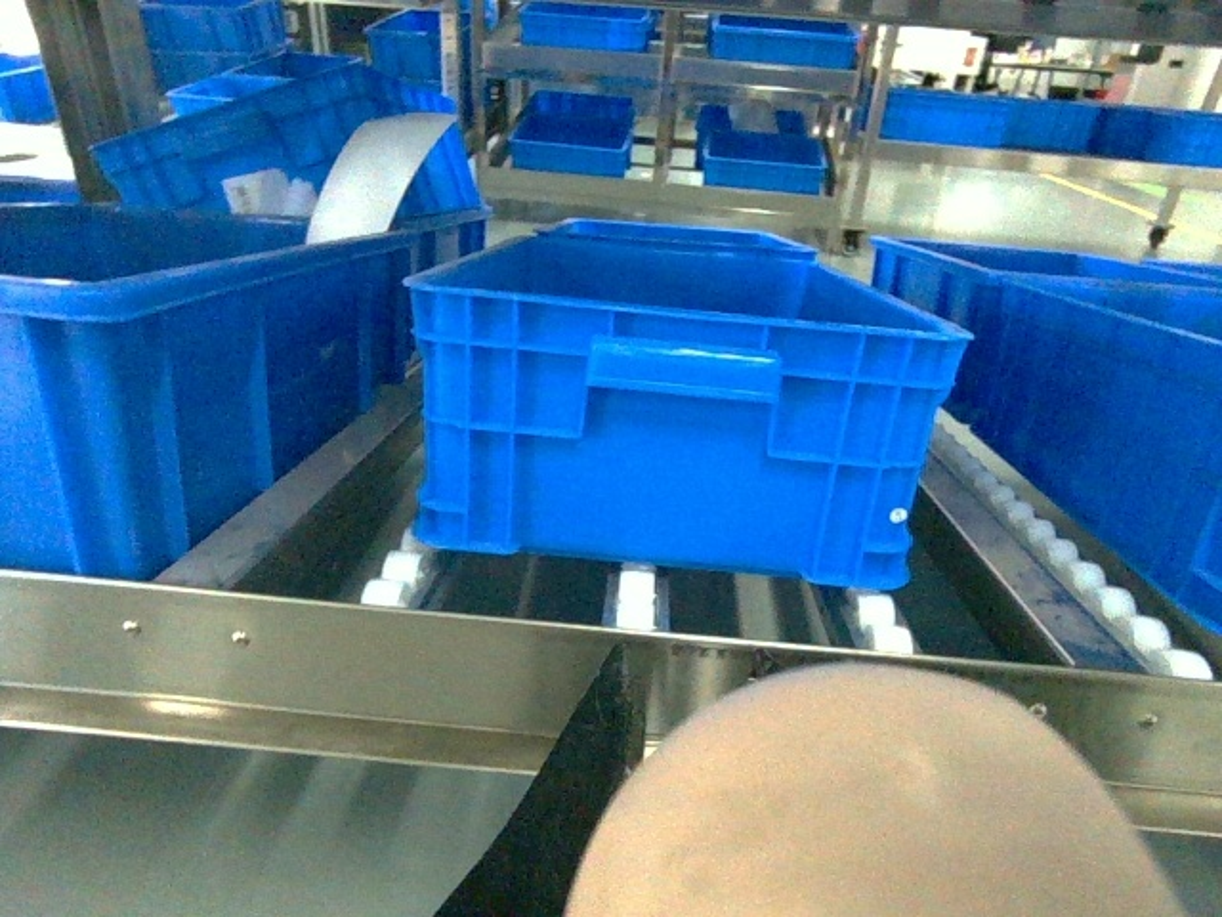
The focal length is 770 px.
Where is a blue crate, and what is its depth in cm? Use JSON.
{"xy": [655, 392], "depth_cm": 43.8}
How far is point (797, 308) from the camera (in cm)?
80.7
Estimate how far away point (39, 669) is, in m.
0.41
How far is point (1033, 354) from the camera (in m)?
0.71
